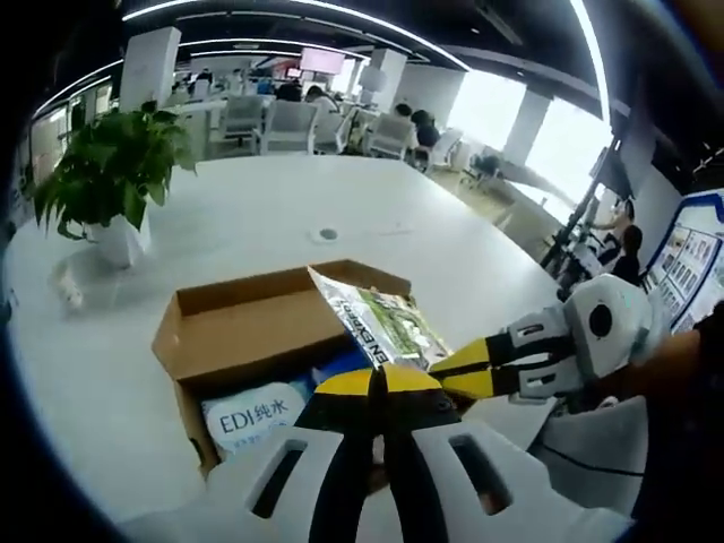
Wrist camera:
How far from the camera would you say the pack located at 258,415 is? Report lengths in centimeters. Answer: About 18.2cm
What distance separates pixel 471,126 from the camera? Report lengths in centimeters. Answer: About 433.0cm
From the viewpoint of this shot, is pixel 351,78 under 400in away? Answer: Yep
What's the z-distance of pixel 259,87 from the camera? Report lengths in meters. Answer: About 3.964m
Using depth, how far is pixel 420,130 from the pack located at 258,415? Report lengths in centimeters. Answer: About 332.7cm
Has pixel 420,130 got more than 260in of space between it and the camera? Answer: Nope
